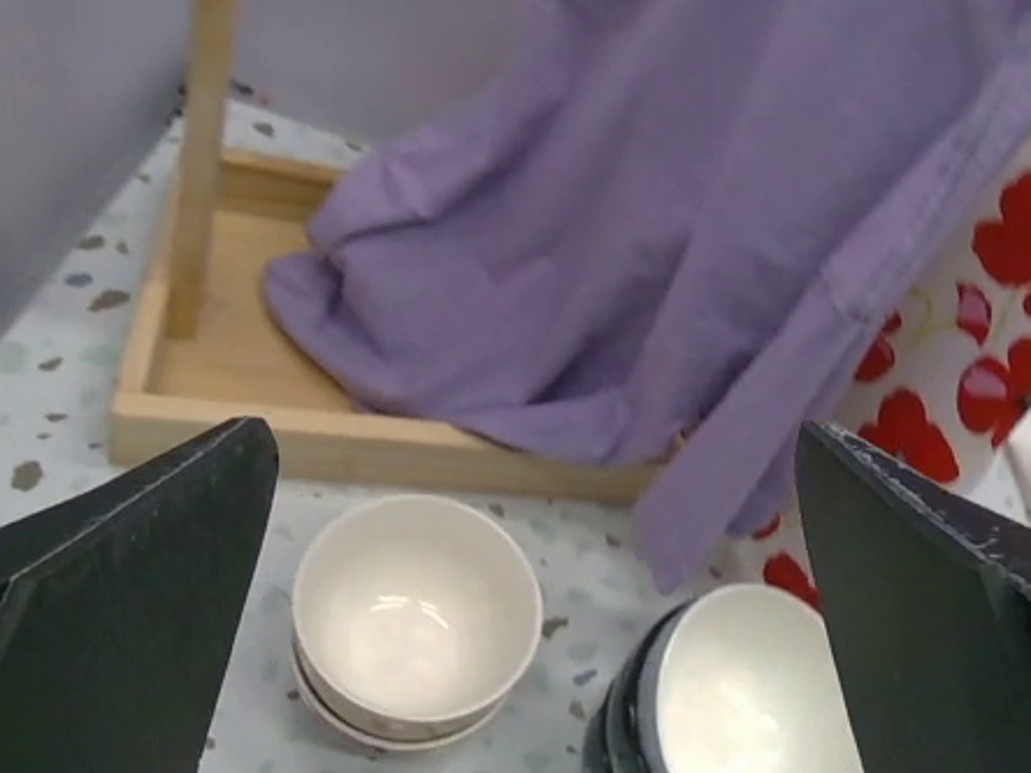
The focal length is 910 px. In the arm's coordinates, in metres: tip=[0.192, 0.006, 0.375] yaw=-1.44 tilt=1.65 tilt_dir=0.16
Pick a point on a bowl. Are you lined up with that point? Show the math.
Bowl: pixel (416, 602)
Spot straight below the gripper: below the picture
Error right in the picture ≈ 0.032 m
Error up in the picture ≈ 0.143 m
Picture right, in the arm's axes = (cos(yaw), sin(yaw)) = (cos(-1.44), sin(-1.44)) = (0.130, -0.991)
Picture up, in the arm's axes = (-sin(yaw), cos(yaw)) = (0.991, 0.130)
Move = error right × picture right + error up × picture up = 0.032 × (0.130, -0.991) + 0.143 × (0.991, 0.130) = (0.146, -0.013) m
Target = tip + move = (0.192, 0.006) + (0.146, -0.013) = (0.338, -0.007) m
Length of the move = √(0.146² + (-0.013)²) = 0.147 m
Lined up (within 0.02 m)? 0.147 ≥ 0.02, so no
